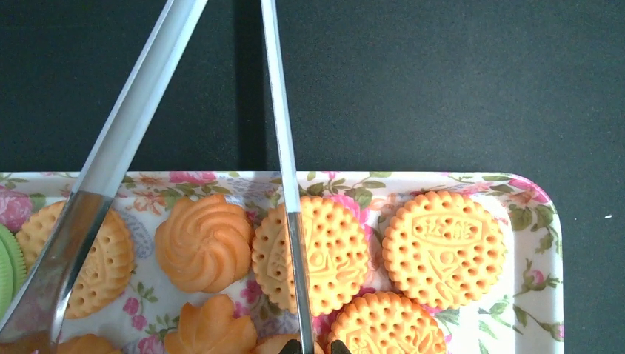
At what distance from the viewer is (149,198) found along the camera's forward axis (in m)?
0.144

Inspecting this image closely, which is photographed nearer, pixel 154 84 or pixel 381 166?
pixel 154 84

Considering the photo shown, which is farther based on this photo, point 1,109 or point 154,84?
point 1,109

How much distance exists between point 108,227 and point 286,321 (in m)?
0.085

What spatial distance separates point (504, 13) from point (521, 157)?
64 millimetres

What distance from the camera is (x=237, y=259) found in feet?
0.438

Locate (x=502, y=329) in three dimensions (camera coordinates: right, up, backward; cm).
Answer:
(8.3, -6.7, -13.8)

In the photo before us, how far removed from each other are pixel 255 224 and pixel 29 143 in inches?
4.28

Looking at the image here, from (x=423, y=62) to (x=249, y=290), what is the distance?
0.416 ft

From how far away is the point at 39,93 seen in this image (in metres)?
0.145

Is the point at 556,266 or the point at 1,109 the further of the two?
the point at 1,109

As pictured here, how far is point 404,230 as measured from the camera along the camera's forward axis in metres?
0.130

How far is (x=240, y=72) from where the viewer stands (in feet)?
0.472

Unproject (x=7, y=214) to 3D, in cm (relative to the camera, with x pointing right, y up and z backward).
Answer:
(-13.7, -1.7, -14.4)

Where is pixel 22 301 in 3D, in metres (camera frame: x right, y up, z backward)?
(-0.094, -0.040, -0.104)

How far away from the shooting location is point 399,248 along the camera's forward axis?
13.3 centimetres

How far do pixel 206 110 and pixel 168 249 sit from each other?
0.202 ft

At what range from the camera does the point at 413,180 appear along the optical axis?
0.127m

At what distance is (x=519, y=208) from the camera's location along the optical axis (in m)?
0.135

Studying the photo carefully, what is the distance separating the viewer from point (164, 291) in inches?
5.56

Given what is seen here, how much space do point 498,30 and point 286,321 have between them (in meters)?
0.159
